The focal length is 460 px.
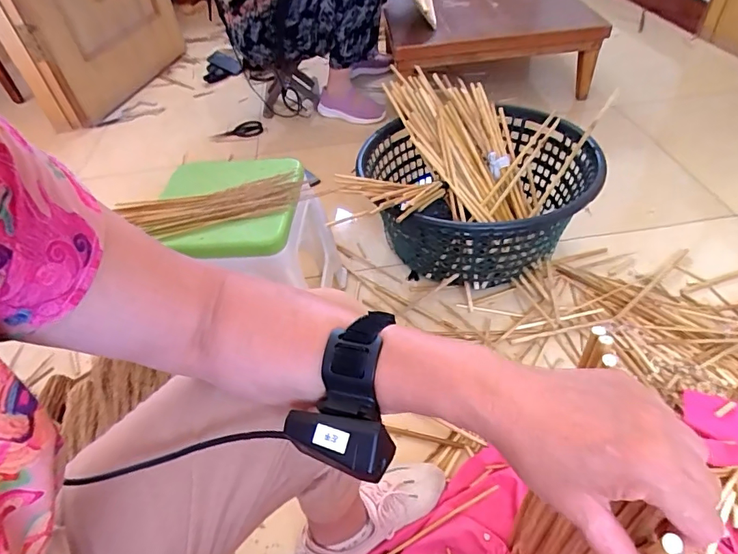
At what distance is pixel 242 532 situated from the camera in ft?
1.314

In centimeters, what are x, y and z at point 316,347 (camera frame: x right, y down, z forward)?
(-3.6, 4.7, 30.7)

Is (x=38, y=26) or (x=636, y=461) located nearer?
(x=636, y=461)

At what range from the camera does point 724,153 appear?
1364 mm

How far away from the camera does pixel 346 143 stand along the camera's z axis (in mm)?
1627

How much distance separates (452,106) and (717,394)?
0.809 meters

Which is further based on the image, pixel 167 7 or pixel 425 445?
pixel 167 7

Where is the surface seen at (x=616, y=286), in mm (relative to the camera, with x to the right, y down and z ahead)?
(515, 21, 953)

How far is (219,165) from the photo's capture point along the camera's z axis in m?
0.982

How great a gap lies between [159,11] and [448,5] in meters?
1.276

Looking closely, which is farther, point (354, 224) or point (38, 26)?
point (38, 26)

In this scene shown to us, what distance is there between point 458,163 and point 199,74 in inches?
59.27

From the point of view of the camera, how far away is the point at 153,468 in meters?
0.348

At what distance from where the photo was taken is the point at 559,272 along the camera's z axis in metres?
1.019

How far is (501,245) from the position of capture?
2.902 feet

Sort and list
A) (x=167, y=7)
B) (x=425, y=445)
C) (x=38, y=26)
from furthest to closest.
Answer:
(x=167, y=7), (x=38, y=26), (x=425, y=445)

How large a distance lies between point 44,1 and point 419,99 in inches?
49.17

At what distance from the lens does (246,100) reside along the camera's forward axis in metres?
1.933

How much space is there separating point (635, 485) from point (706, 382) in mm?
729

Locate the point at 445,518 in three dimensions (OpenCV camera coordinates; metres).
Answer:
(0.112, 0.352, 0.668)

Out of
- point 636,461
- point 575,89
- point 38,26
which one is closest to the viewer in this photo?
point 636,461

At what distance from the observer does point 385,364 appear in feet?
0.934

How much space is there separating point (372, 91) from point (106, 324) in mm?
1668
